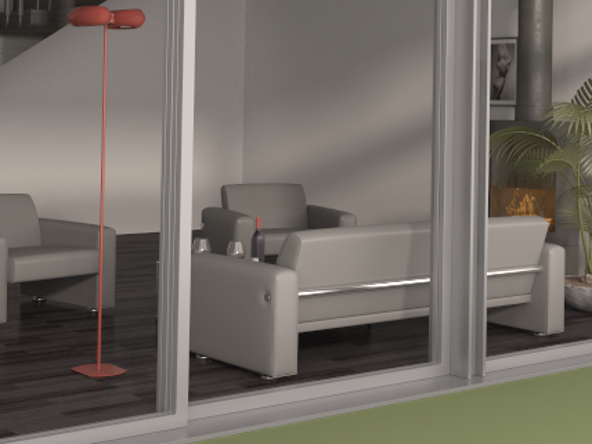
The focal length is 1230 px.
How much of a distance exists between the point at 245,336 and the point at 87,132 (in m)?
6.50

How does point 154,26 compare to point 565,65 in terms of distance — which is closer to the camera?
point 565,65

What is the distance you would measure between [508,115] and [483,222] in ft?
14.1

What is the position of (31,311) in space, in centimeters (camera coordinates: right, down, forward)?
(-166, 55, 793)

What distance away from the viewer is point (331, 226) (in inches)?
360

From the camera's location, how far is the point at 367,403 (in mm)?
5524

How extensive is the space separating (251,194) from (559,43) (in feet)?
8.98

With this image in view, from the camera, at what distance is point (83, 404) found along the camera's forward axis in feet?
18.3

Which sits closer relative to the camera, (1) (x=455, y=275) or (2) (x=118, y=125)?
(1) (x=455, y=275)

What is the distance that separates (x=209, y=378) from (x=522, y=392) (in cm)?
150

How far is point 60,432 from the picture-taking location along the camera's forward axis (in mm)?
4818

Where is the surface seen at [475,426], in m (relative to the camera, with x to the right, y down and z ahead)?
(0.75, 0.85, 5.21)

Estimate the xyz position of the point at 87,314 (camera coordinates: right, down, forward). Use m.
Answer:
(-1.29, 0.57, 7.85)

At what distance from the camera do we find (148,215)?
12685 mm

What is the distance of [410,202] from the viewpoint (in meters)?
11.2

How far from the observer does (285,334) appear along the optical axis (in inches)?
235

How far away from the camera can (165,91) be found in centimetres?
506

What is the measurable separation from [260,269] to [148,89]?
682cm

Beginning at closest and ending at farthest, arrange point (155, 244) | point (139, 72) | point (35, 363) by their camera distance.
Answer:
point (35, 363) → point (155, 244) → point (139, 72)

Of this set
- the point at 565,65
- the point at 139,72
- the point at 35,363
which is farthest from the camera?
the point at 139,72

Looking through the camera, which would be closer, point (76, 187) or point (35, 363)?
point (35, 363)

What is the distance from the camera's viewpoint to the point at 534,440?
5.01 meters

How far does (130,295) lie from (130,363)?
2.22 m
